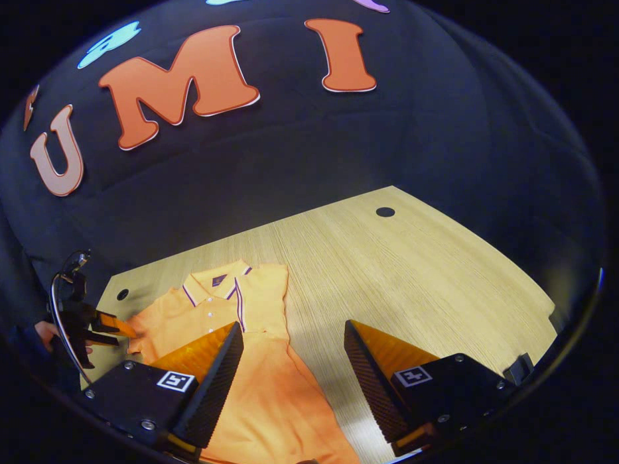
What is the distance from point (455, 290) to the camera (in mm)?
309

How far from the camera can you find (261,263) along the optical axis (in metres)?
0.464

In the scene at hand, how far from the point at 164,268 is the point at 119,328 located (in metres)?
0.288

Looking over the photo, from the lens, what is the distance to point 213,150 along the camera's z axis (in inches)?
16.43

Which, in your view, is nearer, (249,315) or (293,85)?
(249,315)

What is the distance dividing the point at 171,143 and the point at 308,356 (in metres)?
0.541

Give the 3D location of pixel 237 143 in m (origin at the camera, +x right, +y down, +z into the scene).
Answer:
(-0.159, -0.232, 0.428)

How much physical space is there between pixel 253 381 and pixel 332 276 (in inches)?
10.04

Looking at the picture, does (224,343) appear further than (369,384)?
Yes

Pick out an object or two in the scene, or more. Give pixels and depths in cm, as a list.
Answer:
- shirt (265, 391): 20.9 cm
- table (424, 258): 39.2 cm

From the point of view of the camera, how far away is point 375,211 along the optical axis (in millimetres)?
574

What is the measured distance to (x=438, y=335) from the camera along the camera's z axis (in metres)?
0.248

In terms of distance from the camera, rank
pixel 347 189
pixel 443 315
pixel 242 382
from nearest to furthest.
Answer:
pixel 242 382 → pixel 443 315 → pixel 347 189

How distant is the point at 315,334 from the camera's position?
0.971 feet

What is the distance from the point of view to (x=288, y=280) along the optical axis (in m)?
0.407

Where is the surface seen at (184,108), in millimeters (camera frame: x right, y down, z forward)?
(-255, -305, 321)

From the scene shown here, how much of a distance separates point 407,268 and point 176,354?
399mm

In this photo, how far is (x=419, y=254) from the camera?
40.4 cm
